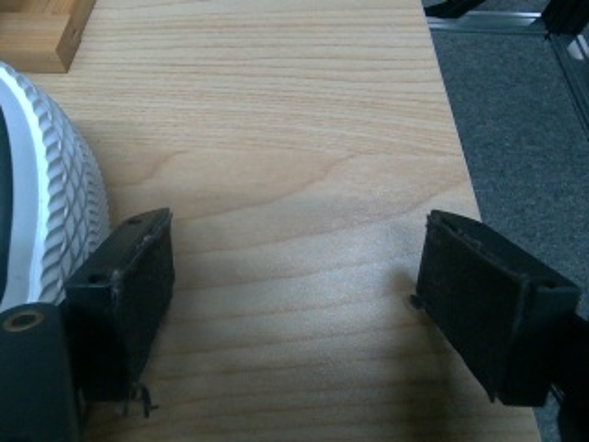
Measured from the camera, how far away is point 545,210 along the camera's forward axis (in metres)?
0.892

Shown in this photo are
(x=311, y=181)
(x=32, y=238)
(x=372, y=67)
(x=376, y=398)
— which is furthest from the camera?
(x=372, y=67)

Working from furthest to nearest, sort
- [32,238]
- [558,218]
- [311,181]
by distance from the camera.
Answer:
[558,218] → [311,181] → [32,238]

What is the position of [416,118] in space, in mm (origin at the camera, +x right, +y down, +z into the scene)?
(42, -35, 142)

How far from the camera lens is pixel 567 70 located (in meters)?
1.104

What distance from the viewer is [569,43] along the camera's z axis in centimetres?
115.8

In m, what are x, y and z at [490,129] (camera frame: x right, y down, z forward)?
(0.461, -0.216, 0.990)

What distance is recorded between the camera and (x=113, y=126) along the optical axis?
131 millimetres

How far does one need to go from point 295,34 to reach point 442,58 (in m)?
1.079

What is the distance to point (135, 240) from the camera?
7.3cm

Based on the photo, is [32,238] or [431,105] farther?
[431,105]

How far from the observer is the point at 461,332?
82 mm

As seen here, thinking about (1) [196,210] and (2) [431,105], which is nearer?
(1) [196,210]

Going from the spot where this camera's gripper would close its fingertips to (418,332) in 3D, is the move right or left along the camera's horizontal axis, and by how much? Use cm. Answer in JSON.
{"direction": "right", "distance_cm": 3.4}

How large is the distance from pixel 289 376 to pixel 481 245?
0.176 feet

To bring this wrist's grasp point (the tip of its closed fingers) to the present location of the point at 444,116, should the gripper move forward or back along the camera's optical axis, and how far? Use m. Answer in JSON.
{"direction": "forward", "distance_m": 0.030}

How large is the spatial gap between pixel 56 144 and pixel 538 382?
10.2cm

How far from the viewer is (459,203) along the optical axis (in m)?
0.127

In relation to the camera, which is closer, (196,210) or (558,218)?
(196,210)

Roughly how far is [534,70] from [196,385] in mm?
1267

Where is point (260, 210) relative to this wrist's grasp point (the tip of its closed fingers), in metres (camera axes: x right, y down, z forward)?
(-0.009, -0.009, 0.007)

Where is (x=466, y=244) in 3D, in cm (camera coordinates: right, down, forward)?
(3.3, 0.4, 8.0)

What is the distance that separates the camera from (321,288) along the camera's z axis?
110 millimetres

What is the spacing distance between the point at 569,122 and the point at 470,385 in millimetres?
1135

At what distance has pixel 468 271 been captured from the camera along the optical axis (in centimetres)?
8.0

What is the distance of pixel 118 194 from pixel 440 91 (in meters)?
0.117

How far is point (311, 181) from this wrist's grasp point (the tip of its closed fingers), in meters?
0.024
